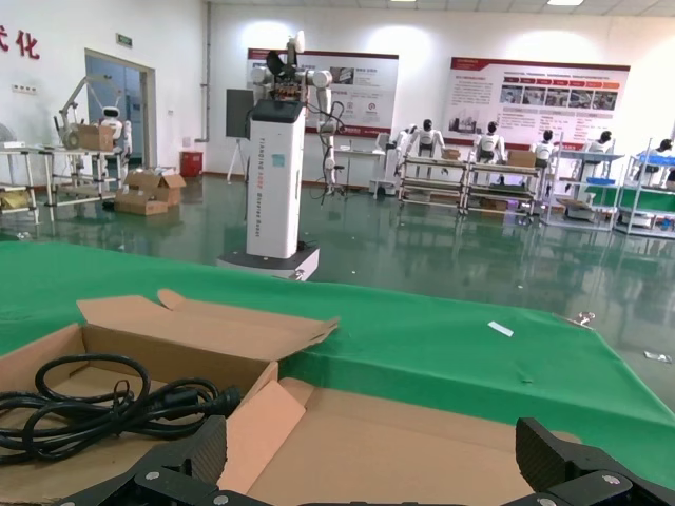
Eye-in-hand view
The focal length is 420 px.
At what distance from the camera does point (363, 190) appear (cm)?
667.1 centimeters
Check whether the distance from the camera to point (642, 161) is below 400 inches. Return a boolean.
true
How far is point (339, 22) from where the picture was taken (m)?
6.219 meters
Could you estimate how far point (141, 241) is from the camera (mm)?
3759 millimeters
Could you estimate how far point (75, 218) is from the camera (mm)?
4305 millimeters
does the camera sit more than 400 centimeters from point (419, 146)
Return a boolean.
true
